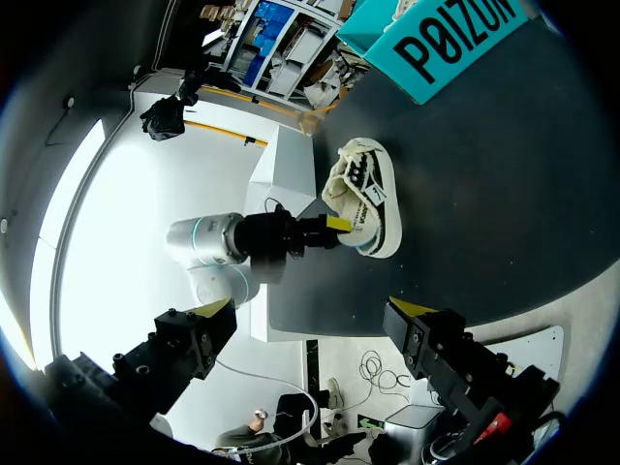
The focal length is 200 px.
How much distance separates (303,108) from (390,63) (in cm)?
242.7

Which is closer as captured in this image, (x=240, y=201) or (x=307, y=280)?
(x=307, y=280)

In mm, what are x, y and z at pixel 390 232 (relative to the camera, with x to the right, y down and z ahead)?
(120, 4, 297)

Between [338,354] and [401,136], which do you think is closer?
[401,136]

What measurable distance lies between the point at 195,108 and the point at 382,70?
7.524 ft

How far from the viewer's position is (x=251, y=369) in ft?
4.503

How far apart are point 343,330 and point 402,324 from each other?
349 mm

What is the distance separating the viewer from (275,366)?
148.1cm

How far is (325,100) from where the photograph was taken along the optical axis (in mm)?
2178

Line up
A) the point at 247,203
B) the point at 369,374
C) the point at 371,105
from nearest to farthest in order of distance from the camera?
the point at 371,105 < the point at 247,203 < the point at 369,374

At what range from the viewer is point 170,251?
353 mm

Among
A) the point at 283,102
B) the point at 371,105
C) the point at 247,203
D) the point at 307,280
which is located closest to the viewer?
the point at 371,105

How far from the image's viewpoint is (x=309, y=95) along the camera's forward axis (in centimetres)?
225.5

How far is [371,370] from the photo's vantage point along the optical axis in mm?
1095

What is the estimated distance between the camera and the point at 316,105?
2306 millimetres

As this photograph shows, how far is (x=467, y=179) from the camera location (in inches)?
8.65

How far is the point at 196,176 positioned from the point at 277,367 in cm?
185.2

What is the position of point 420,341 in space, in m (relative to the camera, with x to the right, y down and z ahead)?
(0.043, 0.044, 0.064)

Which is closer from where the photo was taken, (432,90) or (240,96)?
(432,90)

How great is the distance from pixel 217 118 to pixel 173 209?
111.3 centimetres

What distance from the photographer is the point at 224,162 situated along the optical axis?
1.759 metres

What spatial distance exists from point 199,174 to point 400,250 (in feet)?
6.002

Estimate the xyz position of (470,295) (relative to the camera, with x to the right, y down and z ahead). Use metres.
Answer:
(0.200, 0.083, 0.191)
